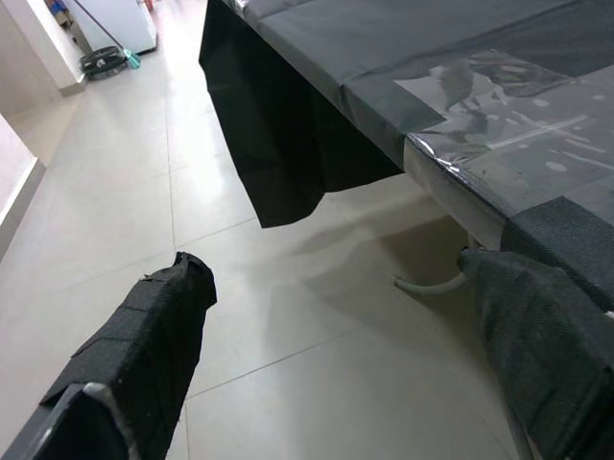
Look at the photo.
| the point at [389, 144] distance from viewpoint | 18.1 centimeters. |
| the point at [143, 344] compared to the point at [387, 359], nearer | The point at [143, 344]. |
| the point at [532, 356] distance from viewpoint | 7.3 centimeters. |
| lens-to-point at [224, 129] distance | 76.6 centimeters. |
